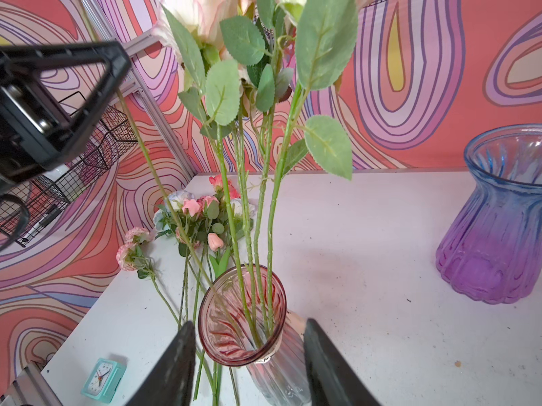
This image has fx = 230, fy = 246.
Which object has less sideways clearance from the picture's left border, the purple-blue vase at <503, 229> or the pink vase at <222, 337>? -> The pink vase.
If the image were wrongly displayed as its mirror image, which way would one look from the pink vase at <222, 337> to find the purple-blue vase at <503, 229>, right or left? -> Left.
